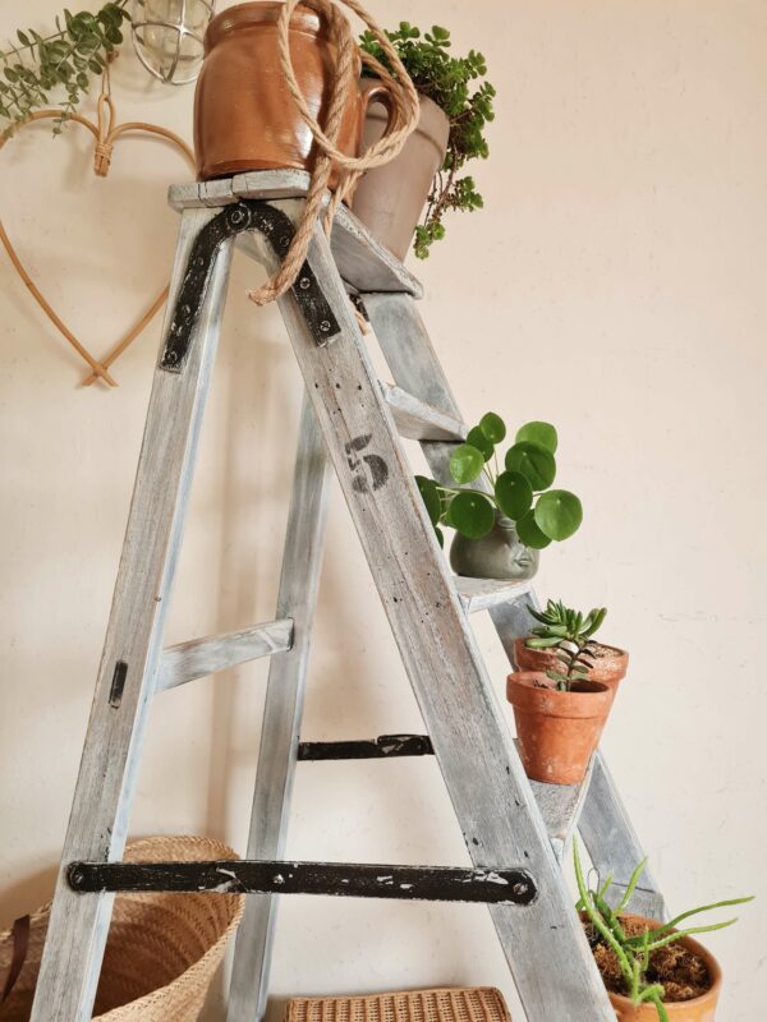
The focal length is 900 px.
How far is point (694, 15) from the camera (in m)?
1.405
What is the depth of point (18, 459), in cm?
142.0
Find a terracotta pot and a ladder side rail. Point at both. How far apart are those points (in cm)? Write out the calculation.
Terracotta pot: at (400, 175), depth ≈ 110.5 cm
Ladder side rail: at (506, 620), depth ≈ 121.9 cm
Difference across the image ≈ 57.9 cm
Depth difference = 121.9 - 110.5 = 11.4 cm
Distance = √(difference across the image² + depth difference²) = √(57.9² + 11.4²) = 59.0 cm
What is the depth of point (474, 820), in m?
0.844
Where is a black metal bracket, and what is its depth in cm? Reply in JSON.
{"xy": [308, 878], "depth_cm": 86.5}
